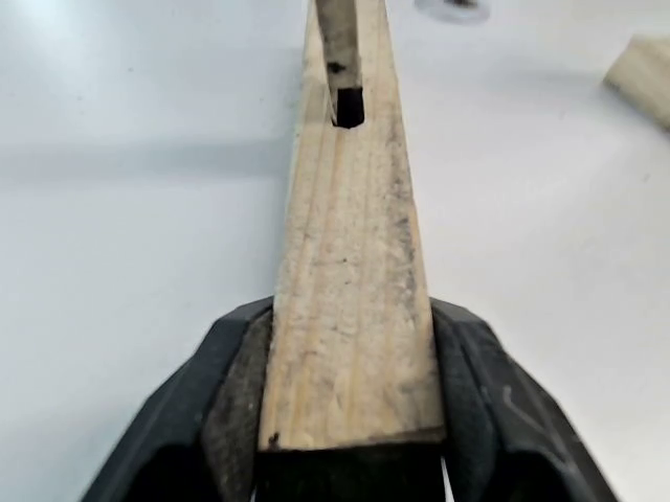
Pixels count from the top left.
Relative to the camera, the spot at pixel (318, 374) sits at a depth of 75 mm.
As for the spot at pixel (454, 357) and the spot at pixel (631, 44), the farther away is the spot at pixel (631, 44).
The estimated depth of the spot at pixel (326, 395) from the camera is 73 mm.
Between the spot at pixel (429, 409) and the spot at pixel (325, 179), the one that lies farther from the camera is the spot at pixel (325, 179).
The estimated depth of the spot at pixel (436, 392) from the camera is 72 mm.
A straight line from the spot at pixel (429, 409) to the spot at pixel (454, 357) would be 14 mm long.
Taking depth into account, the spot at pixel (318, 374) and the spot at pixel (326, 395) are 5 mm apart.
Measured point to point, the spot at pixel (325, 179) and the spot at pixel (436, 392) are 73 mm apart.
